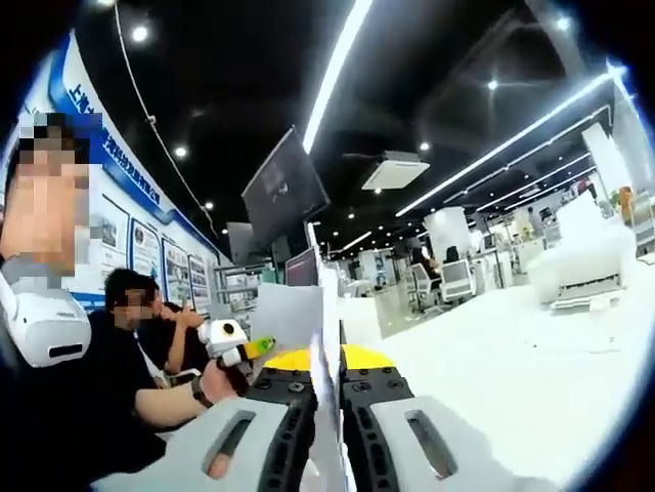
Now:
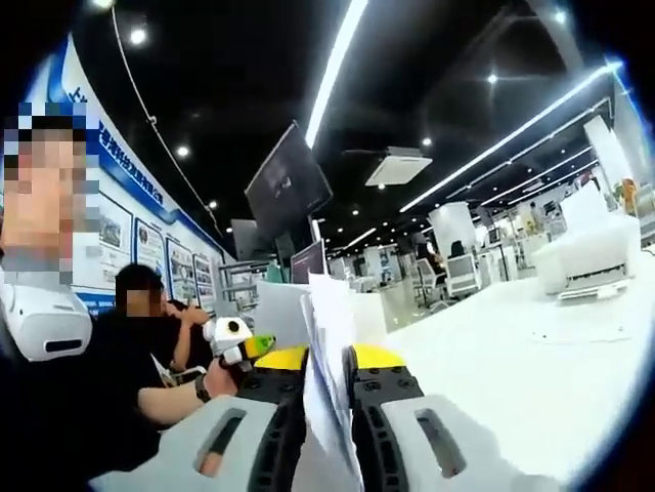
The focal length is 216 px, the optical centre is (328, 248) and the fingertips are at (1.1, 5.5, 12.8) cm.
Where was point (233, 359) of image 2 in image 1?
[232, 360]
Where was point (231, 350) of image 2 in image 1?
[230, 351]
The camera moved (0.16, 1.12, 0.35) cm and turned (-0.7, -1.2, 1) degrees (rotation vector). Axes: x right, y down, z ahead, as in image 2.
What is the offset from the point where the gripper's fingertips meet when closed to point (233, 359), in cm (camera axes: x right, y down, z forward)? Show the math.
Same point in image 1: (232, 360)
Lens distortion: too large to triangulate
Estimated depth ~ 26.3 cm
Right of the camera ~ -13.7 cm
Down from the camera ~ 16.0 cm
Offset = (right, down, depth) - fingertips = (-13.7, 16.0, 26.3) - (1.1, 5.5, 12.8) = (-14.8, 10.5, 13.5) cm
Between the fingers? no
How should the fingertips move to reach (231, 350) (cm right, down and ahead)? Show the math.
Same point in image 1: (230, 351)
Lens distortion: too large to triangulate
Estimated depth ~ 26.9 cm
Right of the camera ~ -14.1 cm
Down from the camera ~ 14.8 cm
Offset = (right, down, depth) - fingertips = (-14.1, 14.8, 26.9) - (1.1, 5.5, 12.8) = (-15.2, 9.3, 14.1) cm
Between the fingers? no
